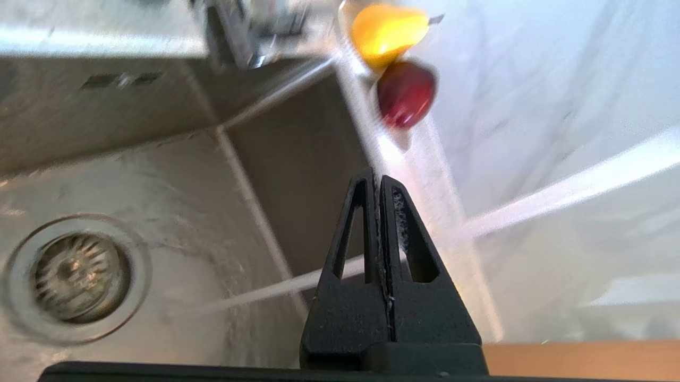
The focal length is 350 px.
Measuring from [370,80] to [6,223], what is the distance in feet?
1.327

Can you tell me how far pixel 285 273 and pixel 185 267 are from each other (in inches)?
6.89

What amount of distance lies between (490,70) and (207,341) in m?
0.515

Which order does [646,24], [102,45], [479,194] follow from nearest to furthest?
[102,45] → [646,24] → [479,194]

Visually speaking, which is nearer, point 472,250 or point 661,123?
point 661,123

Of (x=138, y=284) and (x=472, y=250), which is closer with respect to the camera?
(x=138, y=284)

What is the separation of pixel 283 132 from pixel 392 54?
18.4 cm

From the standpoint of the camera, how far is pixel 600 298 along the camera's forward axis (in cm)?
51.1

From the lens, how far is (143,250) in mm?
368

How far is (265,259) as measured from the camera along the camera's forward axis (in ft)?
1.706

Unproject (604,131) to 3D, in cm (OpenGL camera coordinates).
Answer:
(34.2, 8.4, -44.7)

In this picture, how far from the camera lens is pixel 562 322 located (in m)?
0.543

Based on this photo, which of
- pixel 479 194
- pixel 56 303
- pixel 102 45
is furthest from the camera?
pixel 479 194

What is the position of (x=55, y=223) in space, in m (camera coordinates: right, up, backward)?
(-0.261, -0.026, -0.308)

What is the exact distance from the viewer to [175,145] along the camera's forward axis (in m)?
0.433

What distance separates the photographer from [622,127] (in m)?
0.437

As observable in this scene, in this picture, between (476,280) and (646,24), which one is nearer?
(646,24)

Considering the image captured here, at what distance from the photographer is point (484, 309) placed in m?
0.566

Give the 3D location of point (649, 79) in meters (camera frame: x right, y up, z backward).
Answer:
(0.370, 0.140, -0.413)

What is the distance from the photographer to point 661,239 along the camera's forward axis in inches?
17.94

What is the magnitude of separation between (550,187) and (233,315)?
1.553 ft

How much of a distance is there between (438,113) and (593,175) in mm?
227

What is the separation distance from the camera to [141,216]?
14.75 inches
